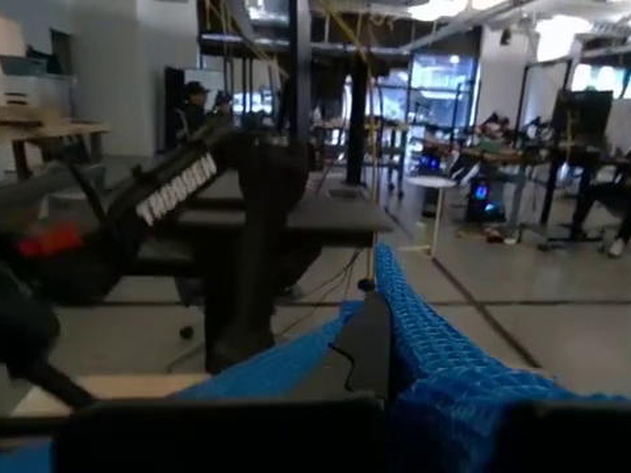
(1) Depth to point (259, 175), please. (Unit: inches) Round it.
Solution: 19 in
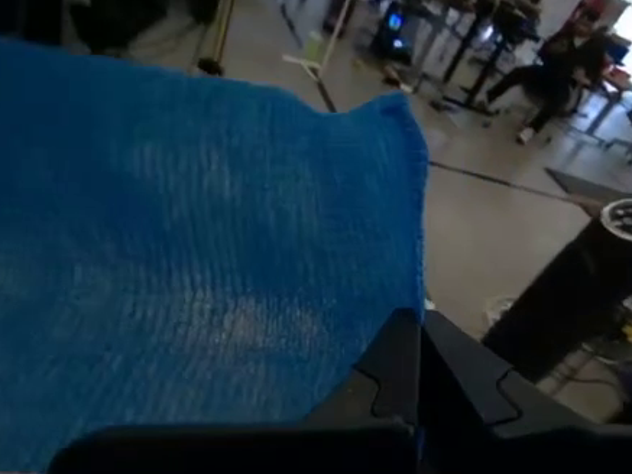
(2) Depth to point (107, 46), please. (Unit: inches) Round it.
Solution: 58 in
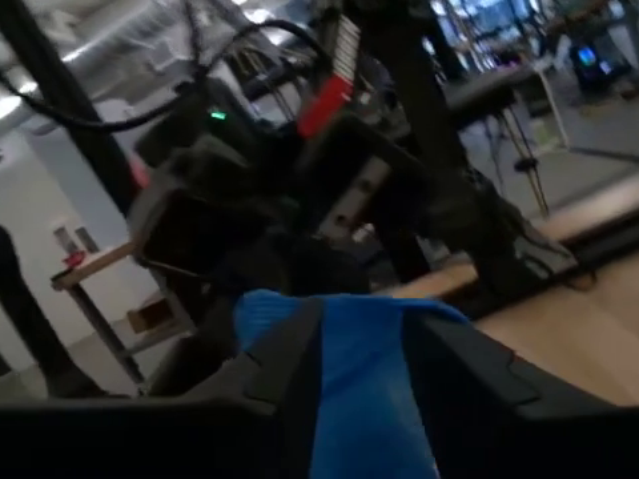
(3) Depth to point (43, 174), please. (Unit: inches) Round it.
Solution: 178 in
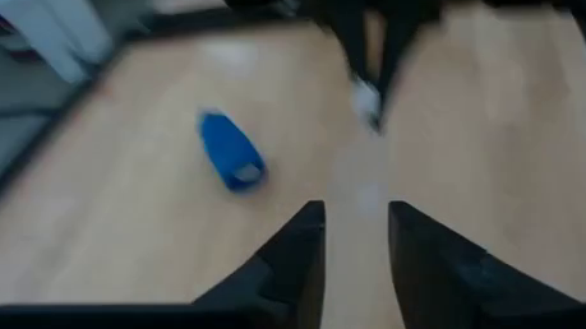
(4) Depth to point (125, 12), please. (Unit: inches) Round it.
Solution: 112 in
